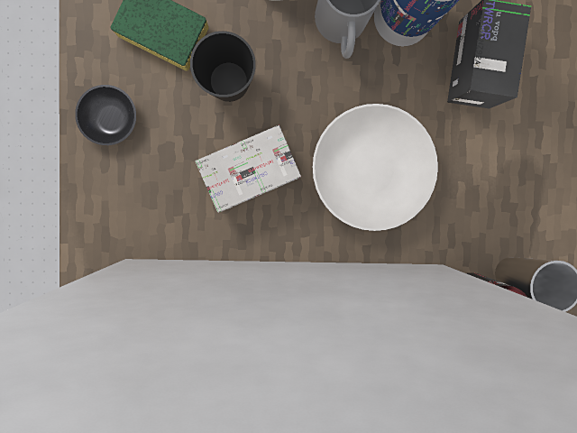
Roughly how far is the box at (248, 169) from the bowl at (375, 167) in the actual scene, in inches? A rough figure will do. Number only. 8
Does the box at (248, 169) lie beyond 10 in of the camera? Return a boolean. True
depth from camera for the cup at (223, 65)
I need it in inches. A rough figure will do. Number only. 26
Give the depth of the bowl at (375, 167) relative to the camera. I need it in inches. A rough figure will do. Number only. 27
